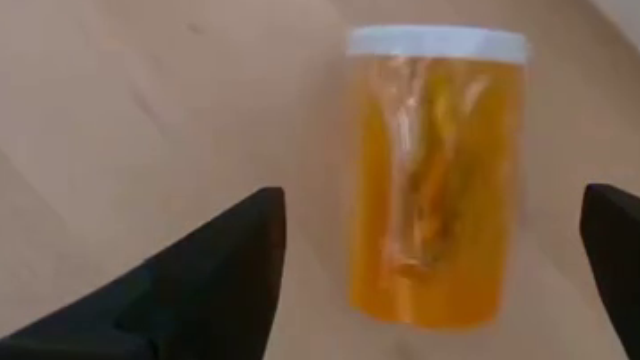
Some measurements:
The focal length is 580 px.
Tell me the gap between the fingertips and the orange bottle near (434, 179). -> Something like 1.9 centimeters.
